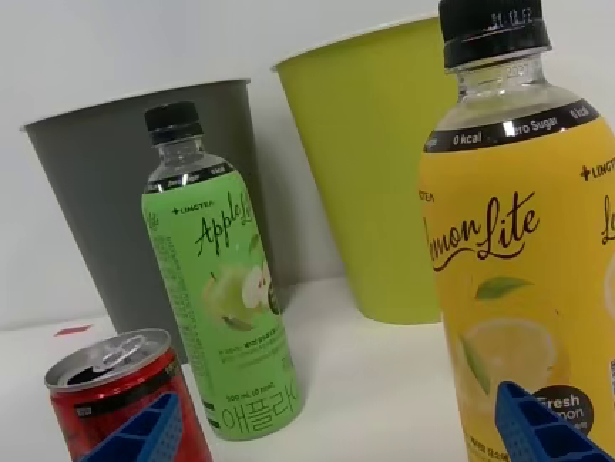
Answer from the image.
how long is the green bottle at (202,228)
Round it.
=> 20 cm
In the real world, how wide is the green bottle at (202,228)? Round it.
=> 6 cm
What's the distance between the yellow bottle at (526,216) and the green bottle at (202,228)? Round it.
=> 20 cm
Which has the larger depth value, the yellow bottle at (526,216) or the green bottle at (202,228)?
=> the green bottle
